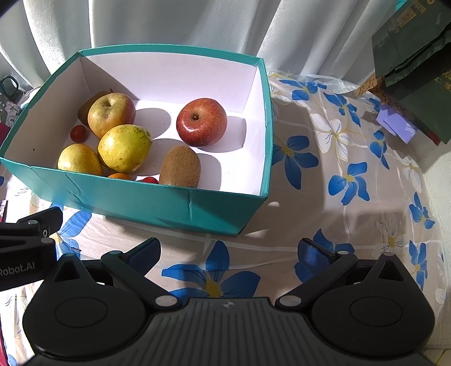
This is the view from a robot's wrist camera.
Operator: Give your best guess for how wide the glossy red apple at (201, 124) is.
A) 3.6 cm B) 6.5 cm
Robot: B
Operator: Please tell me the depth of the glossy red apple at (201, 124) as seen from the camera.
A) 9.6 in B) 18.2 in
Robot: A
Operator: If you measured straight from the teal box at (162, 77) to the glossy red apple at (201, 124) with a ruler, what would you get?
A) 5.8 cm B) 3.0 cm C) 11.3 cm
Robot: C
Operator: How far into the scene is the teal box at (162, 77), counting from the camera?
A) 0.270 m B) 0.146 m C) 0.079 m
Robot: A
